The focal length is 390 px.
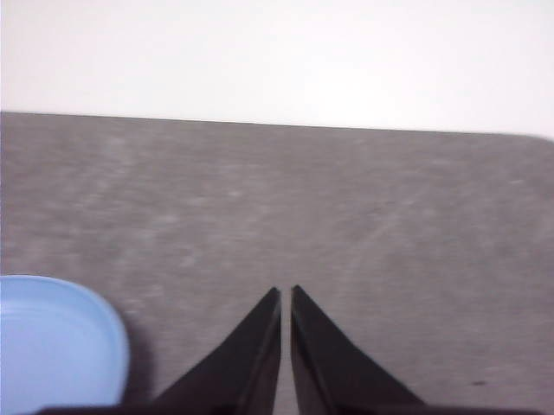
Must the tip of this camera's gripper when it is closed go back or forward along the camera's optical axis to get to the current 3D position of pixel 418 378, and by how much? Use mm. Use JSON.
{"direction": "forward", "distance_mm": 140}

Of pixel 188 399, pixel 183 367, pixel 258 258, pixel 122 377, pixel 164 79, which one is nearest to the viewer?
pixel 188 399

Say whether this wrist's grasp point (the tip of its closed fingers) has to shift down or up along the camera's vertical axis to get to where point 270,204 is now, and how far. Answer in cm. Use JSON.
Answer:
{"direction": "up", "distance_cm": 3.2}

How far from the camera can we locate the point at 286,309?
0.31m

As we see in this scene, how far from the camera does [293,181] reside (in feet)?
1.68

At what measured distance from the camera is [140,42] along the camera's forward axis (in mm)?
640

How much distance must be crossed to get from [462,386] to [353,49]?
1.775ft

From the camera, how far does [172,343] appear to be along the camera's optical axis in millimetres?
277

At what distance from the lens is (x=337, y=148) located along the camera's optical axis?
62.1cm

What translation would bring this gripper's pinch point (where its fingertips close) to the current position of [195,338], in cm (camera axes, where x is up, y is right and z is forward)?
(-6.6, -6.5, 15.9)

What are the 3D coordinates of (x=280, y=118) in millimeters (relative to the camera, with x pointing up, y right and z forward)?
(159, -7, 708)

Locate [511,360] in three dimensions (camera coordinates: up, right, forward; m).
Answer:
(-0.111, 0.162, 0.280)

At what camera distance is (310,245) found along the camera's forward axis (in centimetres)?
38.8

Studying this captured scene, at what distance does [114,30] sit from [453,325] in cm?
64.0

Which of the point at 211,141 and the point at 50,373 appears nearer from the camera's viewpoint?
the point at 50,373

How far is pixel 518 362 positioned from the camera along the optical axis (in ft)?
0.92

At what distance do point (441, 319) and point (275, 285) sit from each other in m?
0.14

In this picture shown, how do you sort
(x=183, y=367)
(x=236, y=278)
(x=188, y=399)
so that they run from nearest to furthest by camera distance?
1. (x=188, y=399)
2. (x=183, y=367)
3. (x=236, y=278)

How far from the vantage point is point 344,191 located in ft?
1.62

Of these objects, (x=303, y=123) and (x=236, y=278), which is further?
(x=303, y=123)

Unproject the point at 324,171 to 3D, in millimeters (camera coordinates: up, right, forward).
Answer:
(48, 56, 542)

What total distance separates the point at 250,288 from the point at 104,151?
0.35 m

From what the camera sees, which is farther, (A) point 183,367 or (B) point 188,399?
(A) point 183,367

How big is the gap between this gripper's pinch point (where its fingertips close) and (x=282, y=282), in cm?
21.8

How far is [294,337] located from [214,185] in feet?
1.29

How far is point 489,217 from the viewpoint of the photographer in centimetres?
45.8

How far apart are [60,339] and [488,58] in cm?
70.6
